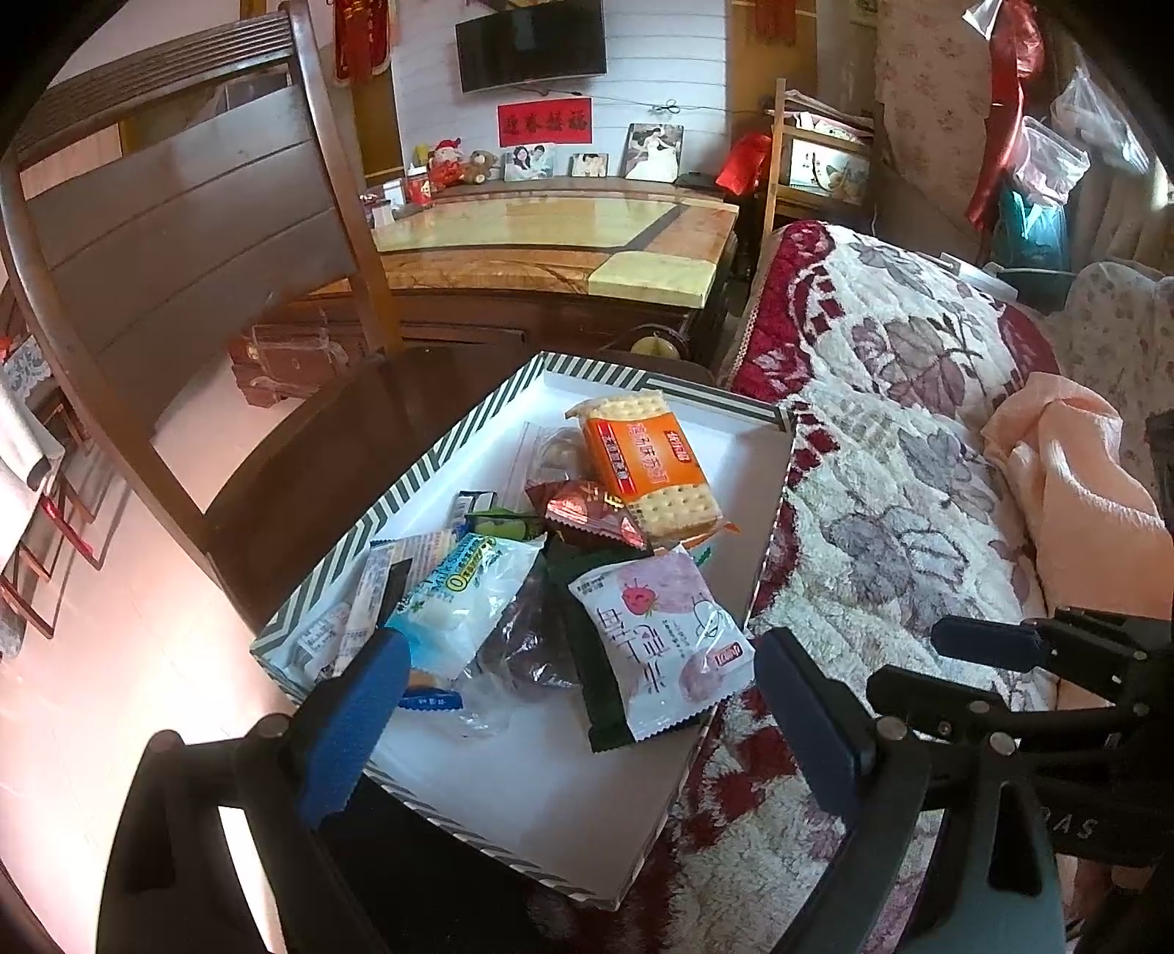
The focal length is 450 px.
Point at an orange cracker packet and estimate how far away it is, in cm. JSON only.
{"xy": [646, 470], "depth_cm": 25.1}
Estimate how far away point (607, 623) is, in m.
0.185
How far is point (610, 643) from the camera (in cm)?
18.3
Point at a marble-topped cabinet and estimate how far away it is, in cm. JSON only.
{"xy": [551, 235], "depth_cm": 75.6}
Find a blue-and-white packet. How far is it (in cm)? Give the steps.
Position in the image: (461, 587)
Edge pixels: (433, 571), (496, 626)
Span in pixels = √((496 - 433)² + (626 - 571)²) = 84 px
Physical span ≈ 3.5 cm
Depth = focal length × physical span / span in pixels = 450 × 3.5 / 84 = 18.8 cm
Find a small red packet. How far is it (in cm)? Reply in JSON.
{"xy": [587, 514], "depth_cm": 21.1}
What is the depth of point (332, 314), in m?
0.816
